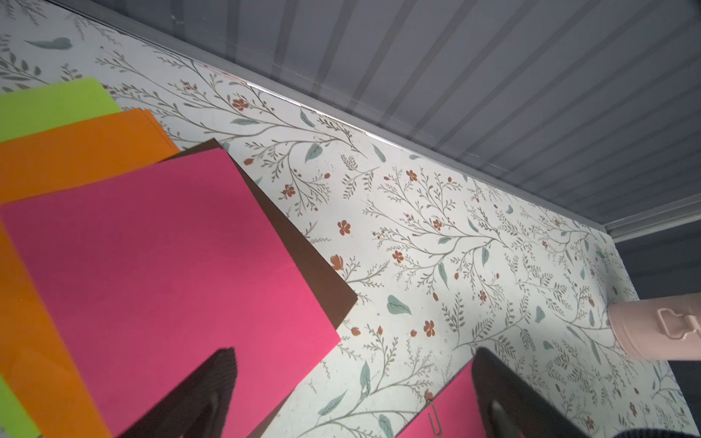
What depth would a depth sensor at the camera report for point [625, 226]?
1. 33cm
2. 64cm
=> 2
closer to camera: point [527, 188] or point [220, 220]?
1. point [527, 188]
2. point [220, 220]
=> 2
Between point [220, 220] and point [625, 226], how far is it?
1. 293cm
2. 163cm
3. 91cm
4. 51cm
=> 3
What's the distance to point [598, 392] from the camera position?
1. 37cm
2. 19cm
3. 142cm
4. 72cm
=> 1
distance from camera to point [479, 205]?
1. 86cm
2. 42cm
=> 2
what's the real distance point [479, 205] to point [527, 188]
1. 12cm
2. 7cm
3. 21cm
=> 3
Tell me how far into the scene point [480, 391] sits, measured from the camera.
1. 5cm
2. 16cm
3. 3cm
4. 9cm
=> 4
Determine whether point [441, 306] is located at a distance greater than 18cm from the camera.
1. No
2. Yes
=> 2
